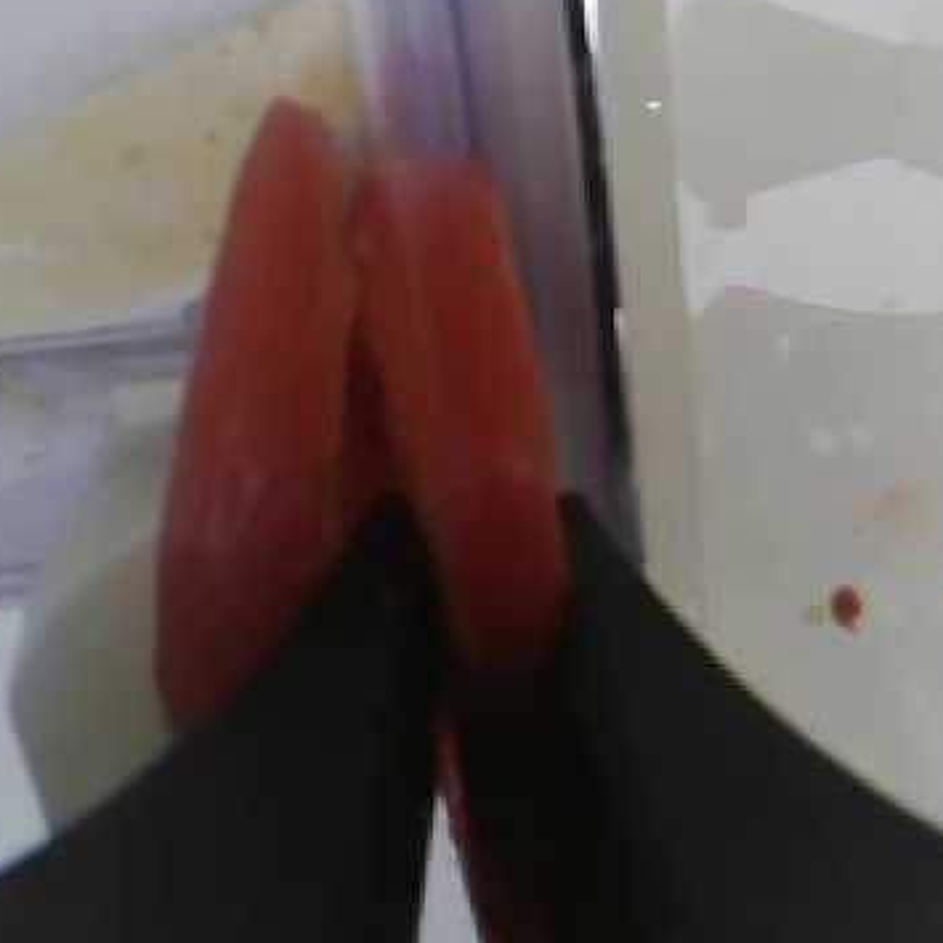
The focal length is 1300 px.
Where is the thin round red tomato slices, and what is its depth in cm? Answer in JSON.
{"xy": [466, 391], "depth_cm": 9.4}
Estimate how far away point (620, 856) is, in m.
0.063
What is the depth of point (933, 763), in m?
0.172
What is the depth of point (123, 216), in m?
0.145
